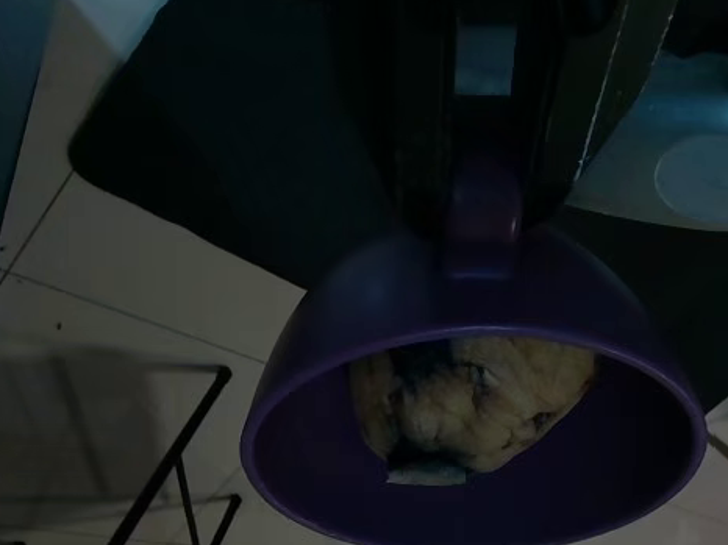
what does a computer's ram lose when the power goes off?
the data stored in it

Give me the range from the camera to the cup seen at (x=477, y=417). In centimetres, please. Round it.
13

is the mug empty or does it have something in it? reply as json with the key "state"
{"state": "has something in it"}

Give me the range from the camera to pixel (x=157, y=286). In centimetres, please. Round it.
92

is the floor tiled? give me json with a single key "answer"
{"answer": "yes"}

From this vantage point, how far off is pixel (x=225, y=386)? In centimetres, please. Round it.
108

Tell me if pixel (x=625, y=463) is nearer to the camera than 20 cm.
yep

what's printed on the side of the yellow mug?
the mug is purple, with no print visible

